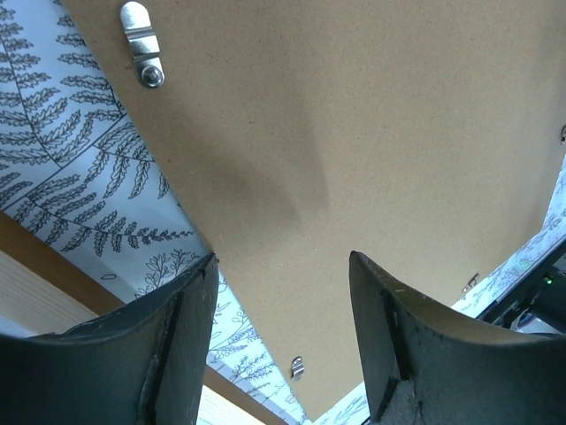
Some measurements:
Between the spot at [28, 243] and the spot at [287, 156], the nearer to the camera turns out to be the spot at [28, 243].
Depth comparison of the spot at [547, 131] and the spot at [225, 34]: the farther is the spot at [547, 131].
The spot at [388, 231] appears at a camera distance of 21.2cm.
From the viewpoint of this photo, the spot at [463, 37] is 16.7cm away.
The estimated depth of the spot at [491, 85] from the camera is 19.8cm.
